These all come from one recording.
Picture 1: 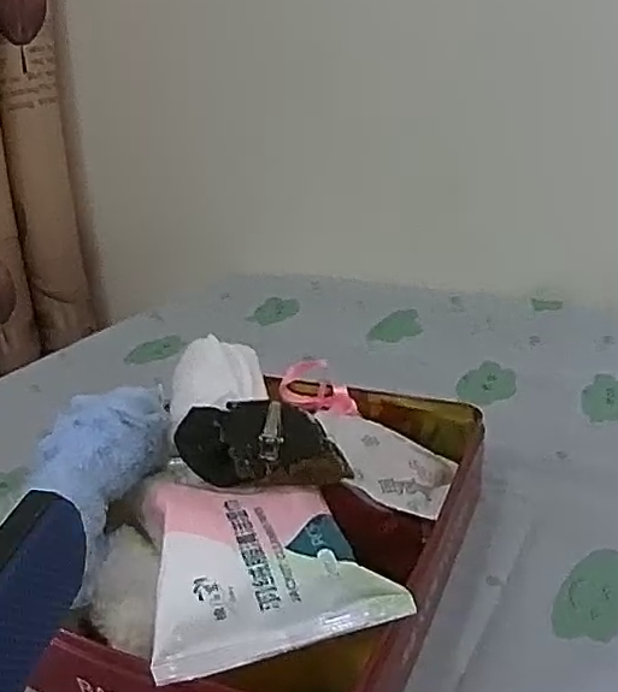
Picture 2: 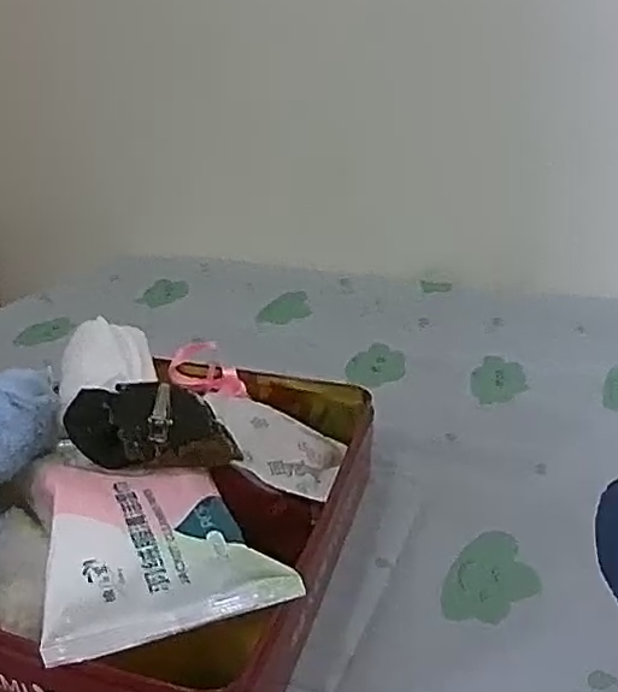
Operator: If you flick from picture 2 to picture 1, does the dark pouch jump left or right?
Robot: right
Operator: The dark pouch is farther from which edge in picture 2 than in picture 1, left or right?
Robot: right
